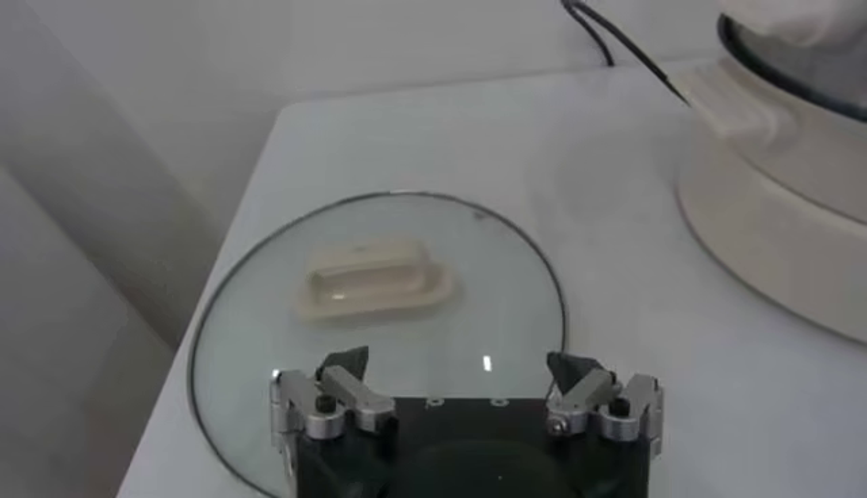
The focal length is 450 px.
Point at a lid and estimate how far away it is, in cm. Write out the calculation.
Pixel: (404, 274)
Edge pixels: (189, 395), (545, 259)
Span in the image = √((545 - 189)² + (395 - 259)²) = 381 px
Actual span ≈ 28.4 cm
Depth = focal length · actual span / span in the image = 450 · 28.4 / 381 = 33.5 cm
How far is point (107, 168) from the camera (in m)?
0.651
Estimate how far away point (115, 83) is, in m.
0.569
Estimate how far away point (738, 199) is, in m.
0.312
